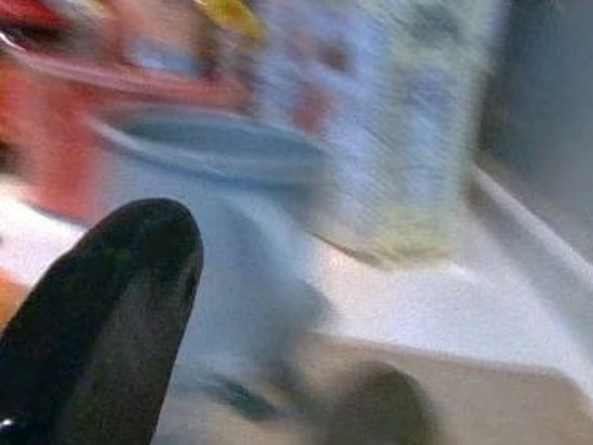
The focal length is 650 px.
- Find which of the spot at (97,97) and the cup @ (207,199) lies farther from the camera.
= spot at (97,97)
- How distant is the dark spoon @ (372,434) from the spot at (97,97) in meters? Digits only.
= 0.218
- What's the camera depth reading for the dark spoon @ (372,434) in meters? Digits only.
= 0.205
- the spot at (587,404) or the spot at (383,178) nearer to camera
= spot at (587,404)
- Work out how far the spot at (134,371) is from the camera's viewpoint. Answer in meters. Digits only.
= 0.077
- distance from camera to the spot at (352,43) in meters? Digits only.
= 0.344
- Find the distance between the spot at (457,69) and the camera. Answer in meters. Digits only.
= 0.353
